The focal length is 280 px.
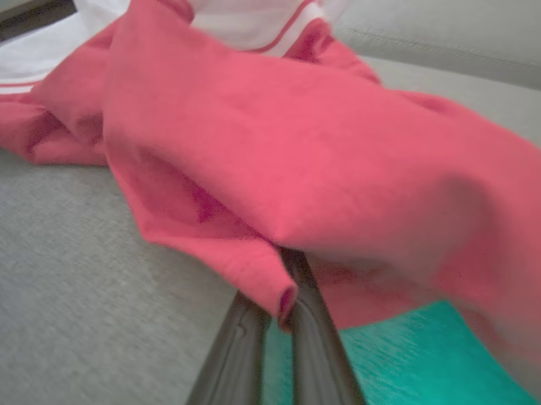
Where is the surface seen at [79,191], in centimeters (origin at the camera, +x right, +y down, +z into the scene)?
(-9.8, -0.6, 14.4)

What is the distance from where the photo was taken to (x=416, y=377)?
0.254 ft

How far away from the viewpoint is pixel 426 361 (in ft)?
0.262

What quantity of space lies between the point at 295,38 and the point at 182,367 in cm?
16.7

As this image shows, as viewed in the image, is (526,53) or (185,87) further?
(526,53)

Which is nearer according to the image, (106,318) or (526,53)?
(106,318)

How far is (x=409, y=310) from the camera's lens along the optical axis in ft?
0.298

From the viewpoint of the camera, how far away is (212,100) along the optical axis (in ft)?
0.363

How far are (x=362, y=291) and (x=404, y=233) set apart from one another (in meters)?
0.029

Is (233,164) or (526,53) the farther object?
(526,53)

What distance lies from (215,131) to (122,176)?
4.4 centimetres

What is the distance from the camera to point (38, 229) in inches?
5.13

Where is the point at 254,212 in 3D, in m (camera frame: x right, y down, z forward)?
(-0.005, 0.003, 0.085)

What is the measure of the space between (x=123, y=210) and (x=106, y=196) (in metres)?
0.016

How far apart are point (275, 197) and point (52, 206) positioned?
0.123 m

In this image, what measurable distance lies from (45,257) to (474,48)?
0.459m

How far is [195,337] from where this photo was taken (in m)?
0.091

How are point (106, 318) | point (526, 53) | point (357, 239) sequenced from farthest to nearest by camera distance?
1. point (526, 53)
2. point (106, 318)
3. point (357, 239)

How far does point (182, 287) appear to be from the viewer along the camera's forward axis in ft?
0.340

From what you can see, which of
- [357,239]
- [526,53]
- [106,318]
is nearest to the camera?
[357,239]

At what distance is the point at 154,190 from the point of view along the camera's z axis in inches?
4.32

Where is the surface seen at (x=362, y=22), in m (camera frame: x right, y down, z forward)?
(0.131, -0.255, 0.406)

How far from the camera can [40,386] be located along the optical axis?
0.087 meters
